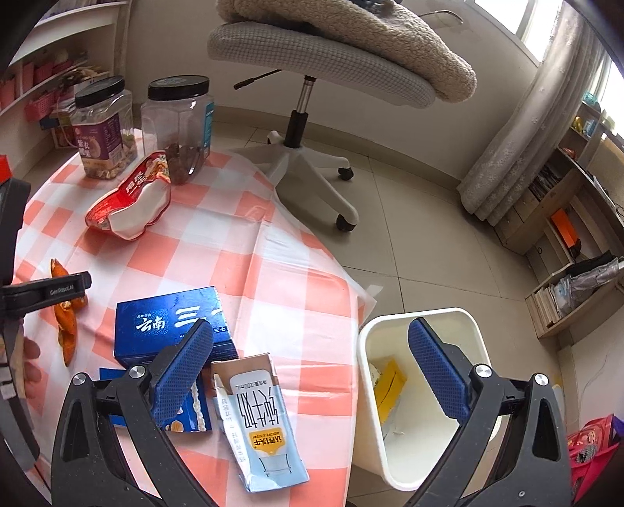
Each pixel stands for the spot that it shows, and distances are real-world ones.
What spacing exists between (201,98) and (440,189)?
133.9 centimetres

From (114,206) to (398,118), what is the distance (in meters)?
1.21

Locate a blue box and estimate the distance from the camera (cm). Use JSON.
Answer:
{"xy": [172, 324], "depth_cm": 16.7}

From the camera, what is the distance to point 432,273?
2.493 ft

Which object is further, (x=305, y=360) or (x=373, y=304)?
(x=373, y=304)

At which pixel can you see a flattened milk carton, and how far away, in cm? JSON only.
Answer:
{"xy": [259, 421], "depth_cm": 15.3}

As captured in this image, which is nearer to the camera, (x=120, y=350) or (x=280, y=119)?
(x=120, y=350)

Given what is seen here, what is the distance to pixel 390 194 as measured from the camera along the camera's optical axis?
1.00m

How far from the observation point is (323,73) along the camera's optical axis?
31.5 cm

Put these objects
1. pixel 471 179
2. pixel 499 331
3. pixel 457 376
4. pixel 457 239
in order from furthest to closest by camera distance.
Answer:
1. pixel 471 179
2. pixel 457 239
3. pixel 499 331
4. pixel 457 376

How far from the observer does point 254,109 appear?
3.313ft

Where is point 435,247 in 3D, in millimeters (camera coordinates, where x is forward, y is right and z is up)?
(853, 478, 28)

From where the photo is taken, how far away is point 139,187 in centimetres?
23.8

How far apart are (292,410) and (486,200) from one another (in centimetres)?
131.7

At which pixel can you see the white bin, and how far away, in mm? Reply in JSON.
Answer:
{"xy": [425, 394], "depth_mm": 374}

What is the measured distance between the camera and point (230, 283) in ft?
0.83

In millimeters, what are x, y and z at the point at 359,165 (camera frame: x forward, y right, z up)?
(1084, 225, 430)

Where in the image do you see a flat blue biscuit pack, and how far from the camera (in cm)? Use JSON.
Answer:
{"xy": [187, 410], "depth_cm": 14.6}

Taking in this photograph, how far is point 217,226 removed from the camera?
11.55 inches

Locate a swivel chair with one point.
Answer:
[312,78]

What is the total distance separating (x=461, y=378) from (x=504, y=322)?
3.299ft

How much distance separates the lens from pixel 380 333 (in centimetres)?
28.6
